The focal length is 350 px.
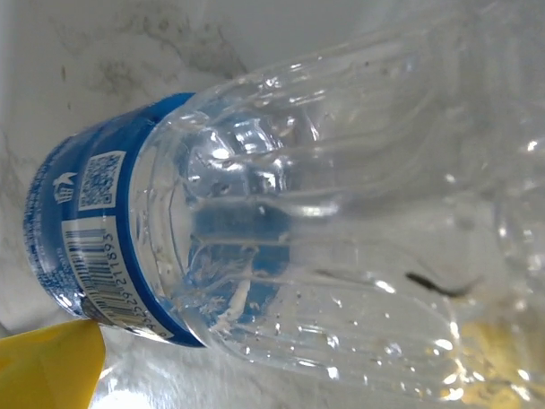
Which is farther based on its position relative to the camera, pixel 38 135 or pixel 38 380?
pixel 38 135

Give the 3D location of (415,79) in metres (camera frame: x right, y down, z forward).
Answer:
(0.036, -0.032, 0.089)

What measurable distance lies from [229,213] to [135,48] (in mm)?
92

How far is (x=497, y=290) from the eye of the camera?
0.079m

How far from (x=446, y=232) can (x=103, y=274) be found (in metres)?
0.083

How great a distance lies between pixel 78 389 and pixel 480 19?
12.8 centimetres

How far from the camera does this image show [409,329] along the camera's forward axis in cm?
9.2

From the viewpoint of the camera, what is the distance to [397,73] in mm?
91

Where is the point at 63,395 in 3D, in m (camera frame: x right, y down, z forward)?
(-0.046, 0.042, 0.078)

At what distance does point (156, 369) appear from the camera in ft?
0.586

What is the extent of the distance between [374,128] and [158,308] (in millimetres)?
71

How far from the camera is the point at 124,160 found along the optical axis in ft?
0.273

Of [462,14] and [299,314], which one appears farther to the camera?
[299,314]

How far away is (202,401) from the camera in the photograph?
0.531ft

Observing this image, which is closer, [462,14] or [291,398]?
[462,14]

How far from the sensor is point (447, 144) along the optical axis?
0.084 metres

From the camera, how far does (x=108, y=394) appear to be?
212mm
